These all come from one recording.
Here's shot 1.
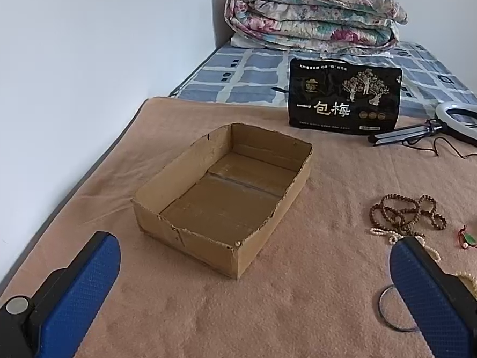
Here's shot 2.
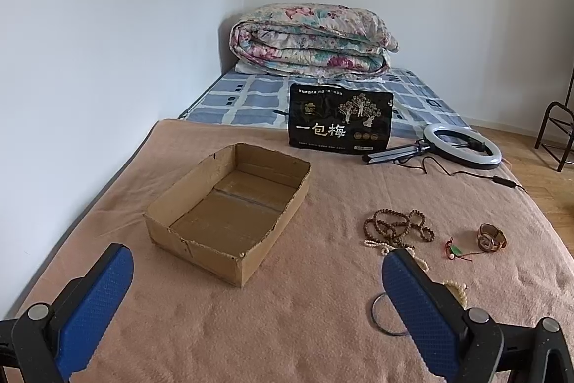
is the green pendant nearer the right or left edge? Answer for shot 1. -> Right.
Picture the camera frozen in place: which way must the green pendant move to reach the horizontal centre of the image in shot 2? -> Left.
